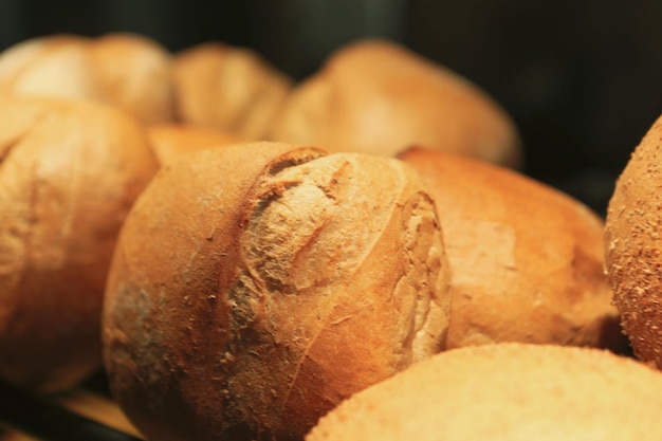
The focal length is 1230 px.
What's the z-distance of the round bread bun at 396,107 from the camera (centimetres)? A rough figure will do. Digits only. 50
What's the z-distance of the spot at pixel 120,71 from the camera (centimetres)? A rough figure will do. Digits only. 57
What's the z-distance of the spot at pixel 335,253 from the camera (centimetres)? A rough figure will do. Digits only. 32
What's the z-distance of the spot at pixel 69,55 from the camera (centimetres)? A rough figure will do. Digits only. 55
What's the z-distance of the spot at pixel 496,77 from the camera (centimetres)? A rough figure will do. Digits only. 56
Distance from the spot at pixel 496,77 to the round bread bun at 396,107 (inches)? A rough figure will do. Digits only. 3
